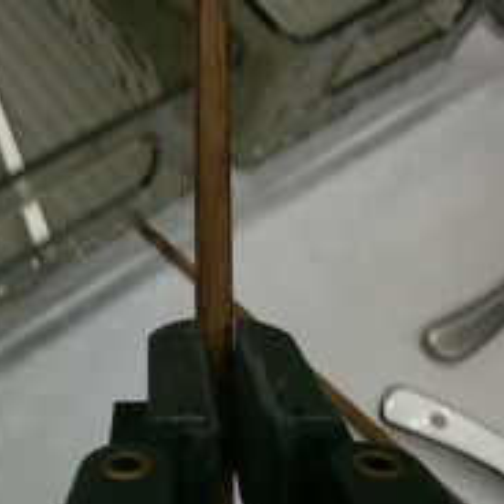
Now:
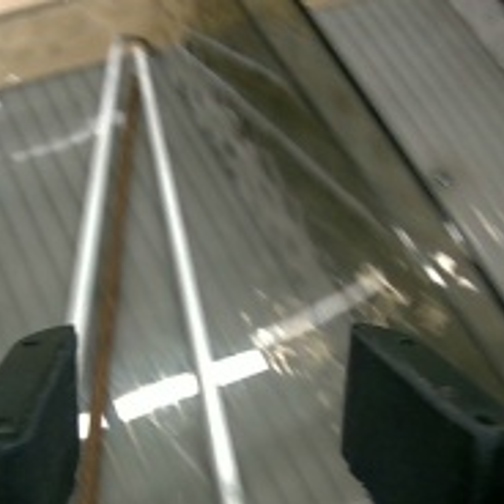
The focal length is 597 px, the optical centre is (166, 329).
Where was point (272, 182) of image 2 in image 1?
out of view
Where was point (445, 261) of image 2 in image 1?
out of view
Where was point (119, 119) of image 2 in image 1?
out of view
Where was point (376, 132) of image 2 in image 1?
out of view
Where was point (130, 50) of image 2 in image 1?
out of view
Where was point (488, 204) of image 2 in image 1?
out of view
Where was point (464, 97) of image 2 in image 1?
out of view
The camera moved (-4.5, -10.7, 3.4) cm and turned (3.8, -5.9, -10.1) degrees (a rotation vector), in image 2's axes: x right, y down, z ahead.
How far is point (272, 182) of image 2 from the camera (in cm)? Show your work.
Same point in image 1: out of view, so can't triangulate
Depth by eye: about 25.1 cm
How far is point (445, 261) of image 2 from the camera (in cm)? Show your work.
Same point in image 1: out of view, so can't triangulate
Depth by eye: about 18.3 cm
